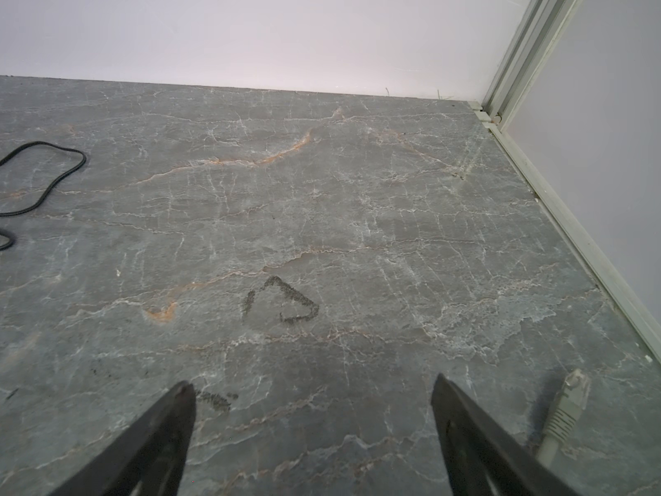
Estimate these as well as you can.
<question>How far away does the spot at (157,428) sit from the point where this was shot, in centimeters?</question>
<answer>7</answer>
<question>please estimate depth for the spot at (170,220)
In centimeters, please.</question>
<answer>22</answer>
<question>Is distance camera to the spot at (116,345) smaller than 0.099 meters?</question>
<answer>no</answer>
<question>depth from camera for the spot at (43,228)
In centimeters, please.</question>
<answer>20</answer>
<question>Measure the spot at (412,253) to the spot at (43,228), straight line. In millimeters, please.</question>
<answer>285</answer>
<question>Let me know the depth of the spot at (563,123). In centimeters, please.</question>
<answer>34</answer>
